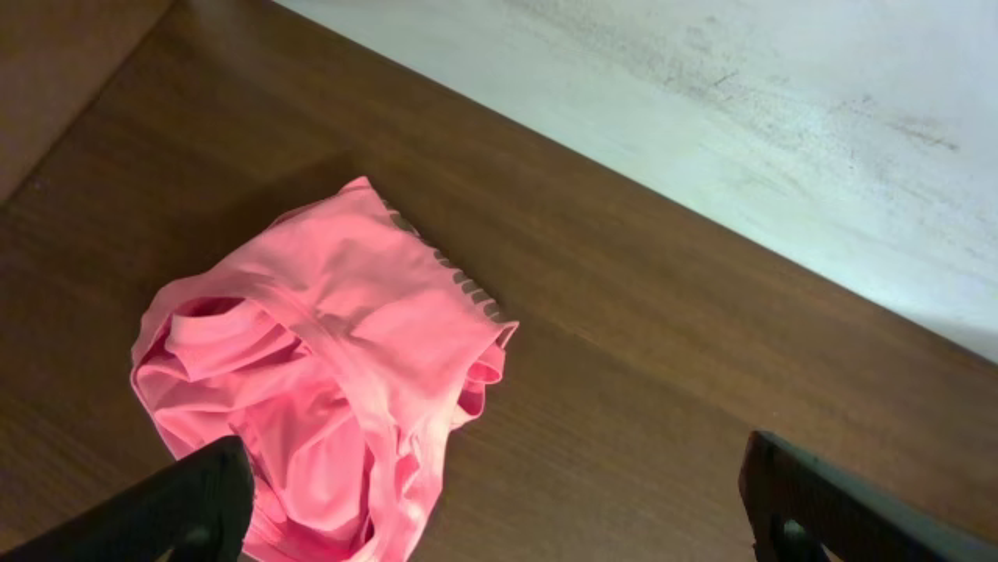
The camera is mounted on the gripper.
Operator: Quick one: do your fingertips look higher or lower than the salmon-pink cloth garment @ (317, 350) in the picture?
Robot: Lower.
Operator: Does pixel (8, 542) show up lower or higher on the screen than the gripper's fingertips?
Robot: Lower.
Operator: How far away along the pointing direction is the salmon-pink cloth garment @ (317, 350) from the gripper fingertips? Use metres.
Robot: Approx. 0.187 m.
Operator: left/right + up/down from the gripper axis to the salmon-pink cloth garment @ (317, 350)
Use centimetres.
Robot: 11.1 cm left, 10.1 cm down.
